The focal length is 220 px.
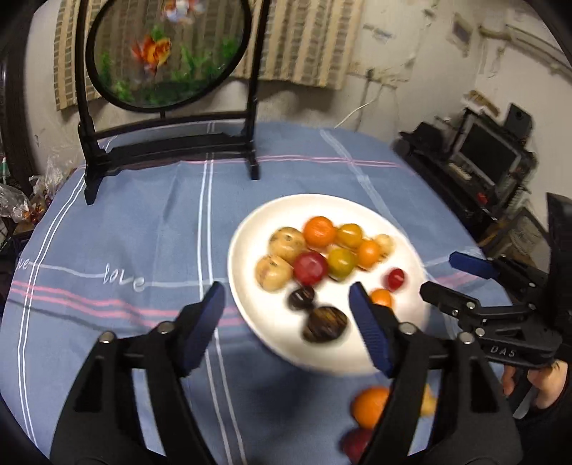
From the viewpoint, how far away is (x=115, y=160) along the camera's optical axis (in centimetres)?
32.9

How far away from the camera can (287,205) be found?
0.313 metres

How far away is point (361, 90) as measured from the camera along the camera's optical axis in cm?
95.7

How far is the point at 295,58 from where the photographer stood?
0.712 m

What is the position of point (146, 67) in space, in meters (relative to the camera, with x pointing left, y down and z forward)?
(0.236, -0.271, 0.240)

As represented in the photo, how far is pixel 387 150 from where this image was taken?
585 mm

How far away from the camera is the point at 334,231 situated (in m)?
0.276

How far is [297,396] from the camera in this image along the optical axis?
166 millimetres

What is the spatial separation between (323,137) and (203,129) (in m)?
0.319

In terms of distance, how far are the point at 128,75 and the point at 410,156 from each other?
1.322 m

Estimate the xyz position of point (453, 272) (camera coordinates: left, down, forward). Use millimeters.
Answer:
(-287, 78, 291)

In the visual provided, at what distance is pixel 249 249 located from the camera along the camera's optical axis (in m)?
0.258

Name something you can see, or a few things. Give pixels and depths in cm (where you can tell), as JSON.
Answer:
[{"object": "round goldfish screen", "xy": [168, 54]}, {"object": "white plate", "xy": [257, 222], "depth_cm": 28.1}]

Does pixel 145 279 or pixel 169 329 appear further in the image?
pixel 145 279

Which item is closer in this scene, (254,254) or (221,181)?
(254,254)

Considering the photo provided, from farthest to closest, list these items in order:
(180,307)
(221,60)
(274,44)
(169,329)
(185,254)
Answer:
(274,44)
(221,60)
(185,254)
(180,307)
(169,329)

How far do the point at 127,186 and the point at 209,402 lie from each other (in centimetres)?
37.4

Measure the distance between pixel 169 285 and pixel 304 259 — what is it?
0.526 feet
